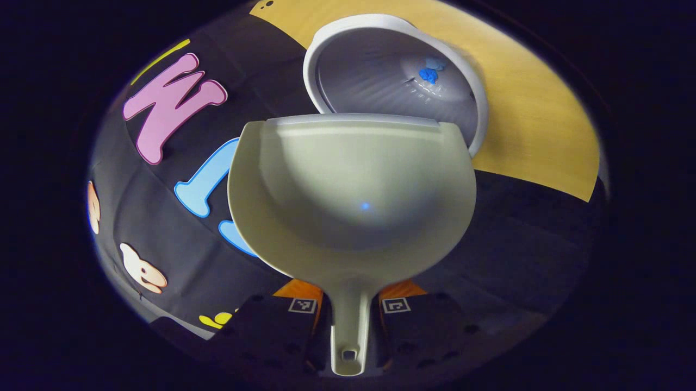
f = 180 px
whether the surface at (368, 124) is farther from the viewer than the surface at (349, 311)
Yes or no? Yes.
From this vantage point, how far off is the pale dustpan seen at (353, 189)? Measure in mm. 151
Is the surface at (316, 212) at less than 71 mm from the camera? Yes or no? No.
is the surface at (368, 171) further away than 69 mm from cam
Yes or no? Yes.
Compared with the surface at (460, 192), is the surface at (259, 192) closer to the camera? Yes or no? No.
